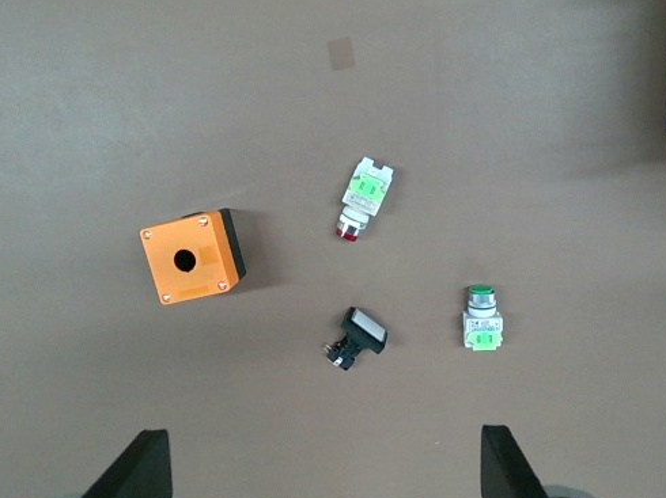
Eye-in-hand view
In this image, is the orange box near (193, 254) less than 50cm from the tips of the fingers? Yes or no? -> yes
